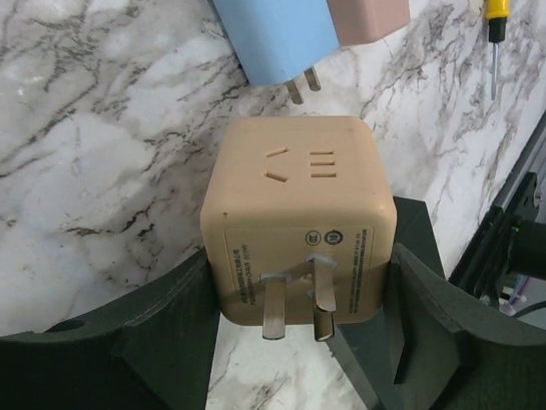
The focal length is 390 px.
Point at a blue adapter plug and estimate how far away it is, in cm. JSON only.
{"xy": [270, 2], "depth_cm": 14.1}
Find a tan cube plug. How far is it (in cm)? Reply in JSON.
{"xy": [299, 213], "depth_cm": 10.7}
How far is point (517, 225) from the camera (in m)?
0.437
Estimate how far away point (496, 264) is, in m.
0.422
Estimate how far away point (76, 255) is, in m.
0.131
